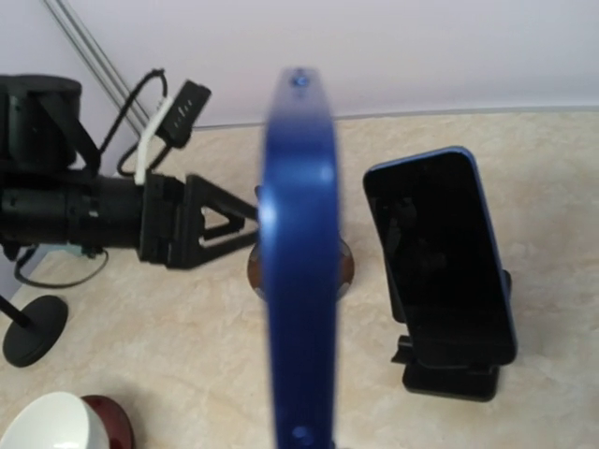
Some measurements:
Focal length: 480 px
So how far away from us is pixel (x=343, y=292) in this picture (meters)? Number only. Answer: 0.435
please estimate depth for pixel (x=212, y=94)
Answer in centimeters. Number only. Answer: 78.9
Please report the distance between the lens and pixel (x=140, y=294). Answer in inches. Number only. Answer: 22.3
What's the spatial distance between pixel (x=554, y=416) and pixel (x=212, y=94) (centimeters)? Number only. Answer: 68.9
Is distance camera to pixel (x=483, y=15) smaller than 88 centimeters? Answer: yes
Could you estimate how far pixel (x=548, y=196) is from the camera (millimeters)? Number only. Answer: 414
